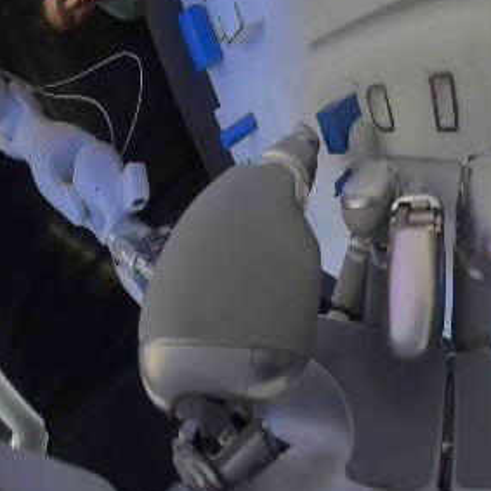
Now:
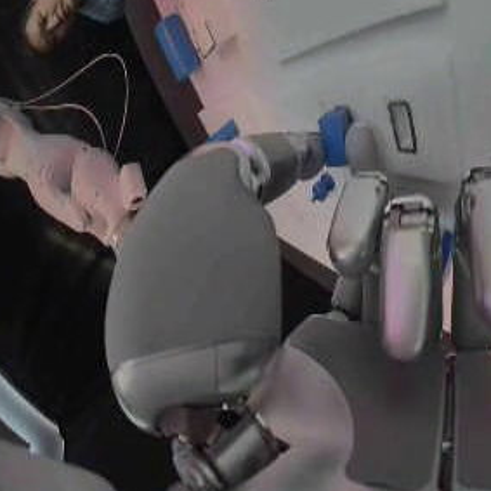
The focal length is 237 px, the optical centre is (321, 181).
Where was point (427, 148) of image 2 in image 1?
[469, 125]
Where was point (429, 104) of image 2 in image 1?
[472, 76]
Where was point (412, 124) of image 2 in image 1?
[454, 98]
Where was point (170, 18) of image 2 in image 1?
[194, 8]
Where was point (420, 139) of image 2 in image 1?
[462, 116]
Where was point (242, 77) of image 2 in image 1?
[265, 65]
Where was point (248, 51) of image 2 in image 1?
[276, 35]
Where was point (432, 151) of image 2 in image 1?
[475, 129]
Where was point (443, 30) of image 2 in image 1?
[486, 0]
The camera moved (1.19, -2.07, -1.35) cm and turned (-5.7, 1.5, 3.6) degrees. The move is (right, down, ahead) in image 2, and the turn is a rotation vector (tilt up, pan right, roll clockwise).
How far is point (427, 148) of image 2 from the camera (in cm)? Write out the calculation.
Match in image 1: (469, 125)
Lens distortion: too large to triangulate
Estimated depth ~ 10.7 cm
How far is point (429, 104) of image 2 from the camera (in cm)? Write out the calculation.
Match in image 1: (472, 76)
Lens distortion: too large to triangulate
Estimated depth ~ 9.5 cm
